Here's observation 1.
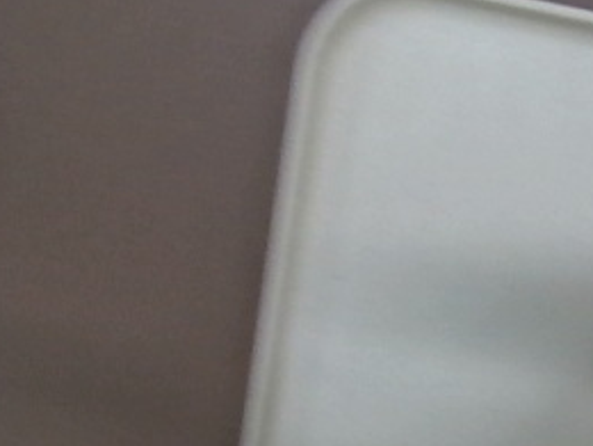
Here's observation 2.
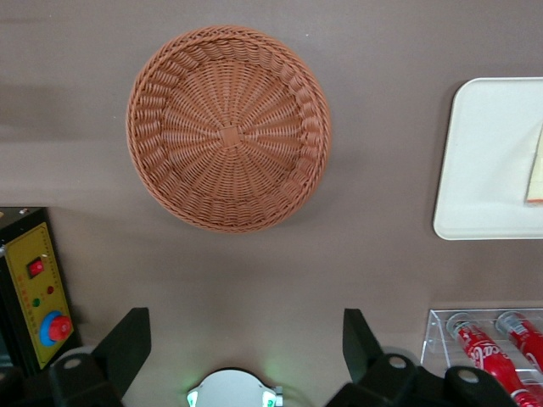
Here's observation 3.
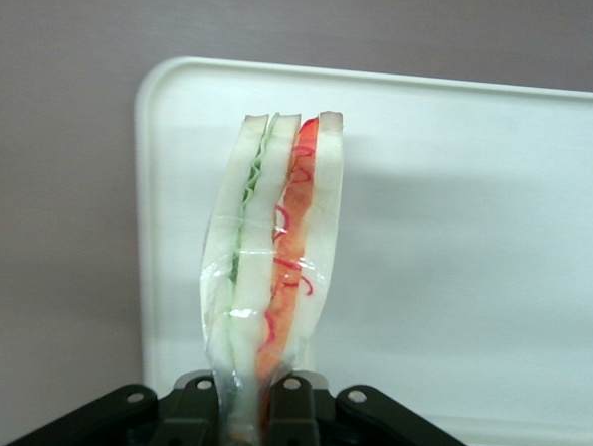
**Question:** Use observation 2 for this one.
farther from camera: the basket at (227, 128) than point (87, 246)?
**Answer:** no

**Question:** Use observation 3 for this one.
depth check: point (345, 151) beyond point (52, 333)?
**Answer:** no

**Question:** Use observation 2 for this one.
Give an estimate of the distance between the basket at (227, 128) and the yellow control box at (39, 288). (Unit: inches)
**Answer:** around 16.0 inches

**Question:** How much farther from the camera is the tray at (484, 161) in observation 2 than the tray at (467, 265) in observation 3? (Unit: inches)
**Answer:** 10.2 inches

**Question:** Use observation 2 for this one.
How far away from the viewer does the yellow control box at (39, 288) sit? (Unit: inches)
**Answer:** around 21.1 inches

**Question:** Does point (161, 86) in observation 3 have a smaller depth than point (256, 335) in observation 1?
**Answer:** yes

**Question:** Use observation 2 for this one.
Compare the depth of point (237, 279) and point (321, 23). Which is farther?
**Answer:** point (237, 279)

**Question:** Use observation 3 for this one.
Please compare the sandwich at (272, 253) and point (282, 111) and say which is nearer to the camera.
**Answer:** the sandwich at (272, 253)

